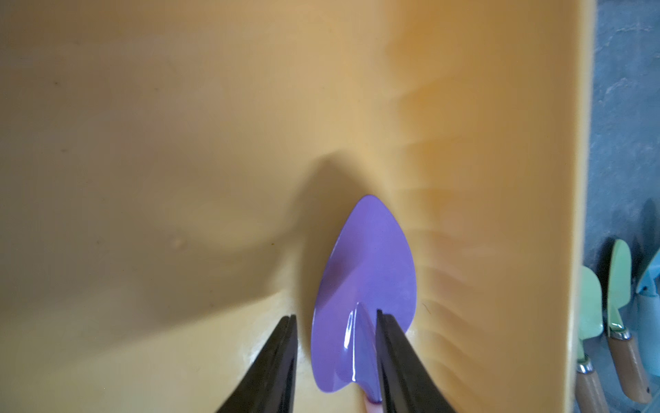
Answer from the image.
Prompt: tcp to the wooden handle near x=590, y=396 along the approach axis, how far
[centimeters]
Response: 6.3 centimeters

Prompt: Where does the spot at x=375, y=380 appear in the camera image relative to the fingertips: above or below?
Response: below

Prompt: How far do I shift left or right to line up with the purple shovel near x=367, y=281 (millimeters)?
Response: right: 18 millimeters

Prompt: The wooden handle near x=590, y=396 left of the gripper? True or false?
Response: false

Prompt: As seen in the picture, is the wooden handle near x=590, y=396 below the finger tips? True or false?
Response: true

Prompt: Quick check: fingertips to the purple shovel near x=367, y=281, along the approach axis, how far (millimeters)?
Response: 27 millimeters

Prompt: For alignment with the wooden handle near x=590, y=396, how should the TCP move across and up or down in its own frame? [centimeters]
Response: right: 26.4 centimeters / down: 18.8 centimeters

